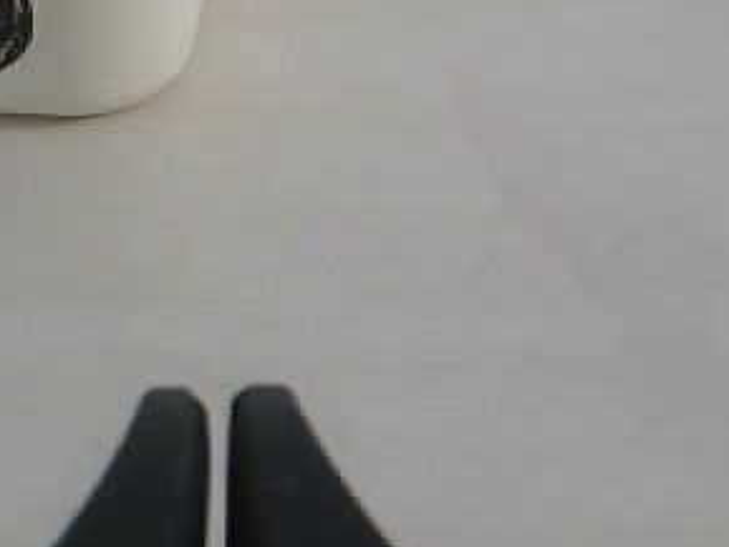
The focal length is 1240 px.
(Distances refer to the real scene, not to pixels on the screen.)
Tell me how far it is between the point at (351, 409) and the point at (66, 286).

I'd say 10.3 cm.

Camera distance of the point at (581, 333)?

Estimated at 39.3 cm.

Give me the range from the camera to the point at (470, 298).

Roughly 40.2 cm.

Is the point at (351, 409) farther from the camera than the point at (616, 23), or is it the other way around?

The point at (616, 23) is deeper.

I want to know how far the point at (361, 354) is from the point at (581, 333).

Close to 6.8 cm.

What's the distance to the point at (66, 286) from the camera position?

The point at (66, 286) sits about 39.6 cm away.

